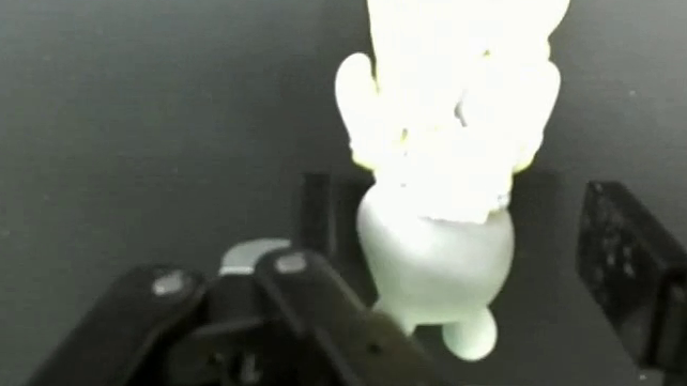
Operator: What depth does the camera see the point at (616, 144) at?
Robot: Looks like 18.4 cm.
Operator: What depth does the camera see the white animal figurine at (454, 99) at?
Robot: Looks like 15.7 cm.
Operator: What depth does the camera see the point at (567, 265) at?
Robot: Looks like 19.5 cm.
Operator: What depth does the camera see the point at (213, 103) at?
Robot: Looks like 18.1 cm.
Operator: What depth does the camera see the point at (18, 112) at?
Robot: Looks like 18.2 cm.
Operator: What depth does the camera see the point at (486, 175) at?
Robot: Looks like 16.1 cm.
